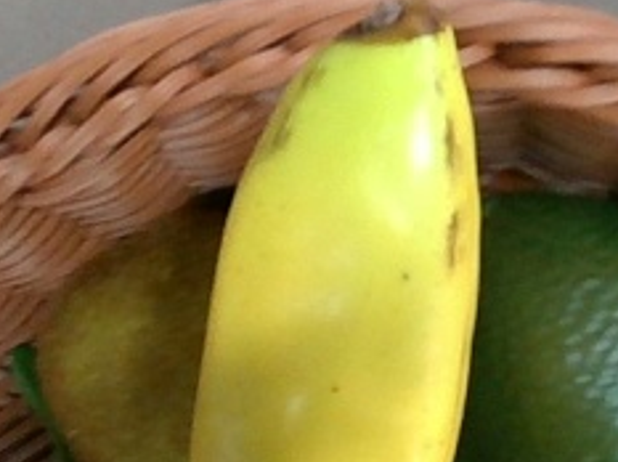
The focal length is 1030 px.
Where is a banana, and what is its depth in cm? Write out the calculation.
Position in the image: (346, 285)
Edges: (194, 411), (455, 441)
Size in pixels = √((455 - 194)² + (441 - 411)²) = 263 px
Real size ≈ 3.5 cm
Distance = focal length · real size / size in pixels = 1030 · 3.5 / 263 = 13.7 cm
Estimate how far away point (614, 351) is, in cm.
16.5
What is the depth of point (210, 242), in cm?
18.5
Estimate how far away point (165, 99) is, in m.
0.16
